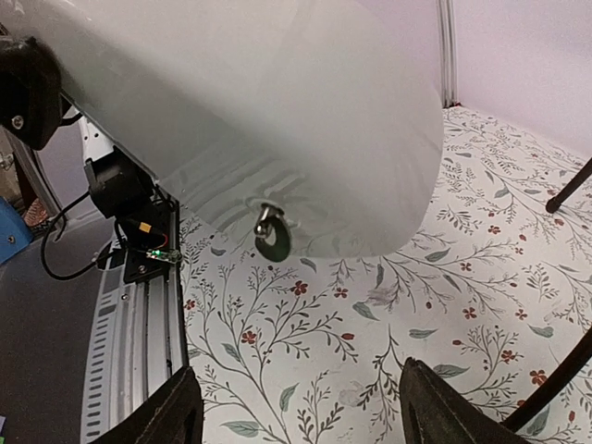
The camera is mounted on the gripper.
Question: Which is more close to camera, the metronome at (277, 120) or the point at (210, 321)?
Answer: metronome at (277, 120)

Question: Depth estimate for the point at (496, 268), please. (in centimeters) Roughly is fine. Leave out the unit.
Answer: 29

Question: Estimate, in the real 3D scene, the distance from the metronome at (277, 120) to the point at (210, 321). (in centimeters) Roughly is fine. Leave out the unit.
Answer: 29

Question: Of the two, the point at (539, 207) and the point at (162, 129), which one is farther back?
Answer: point at (539, 207)

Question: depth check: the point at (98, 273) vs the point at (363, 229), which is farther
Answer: point at (98, 273)

